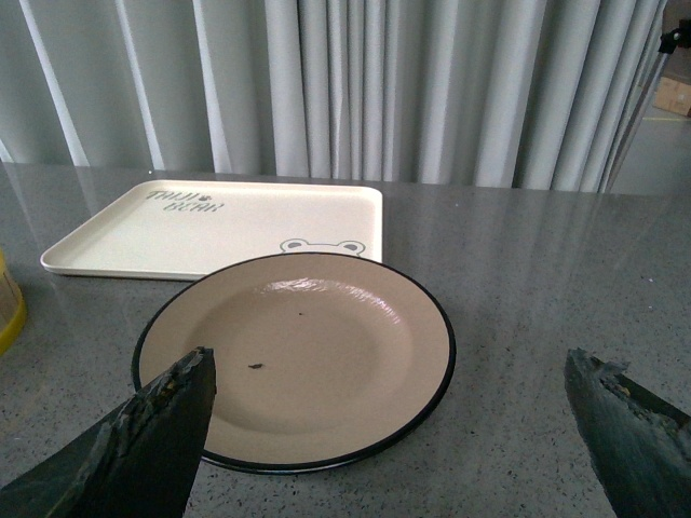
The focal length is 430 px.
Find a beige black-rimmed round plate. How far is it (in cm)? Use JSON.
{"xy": [335, 348], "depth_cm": 34.4}
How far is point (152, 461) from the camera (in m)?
0.073
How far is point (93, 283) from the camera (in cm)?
45.1
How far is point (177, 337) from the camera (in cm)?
31.9
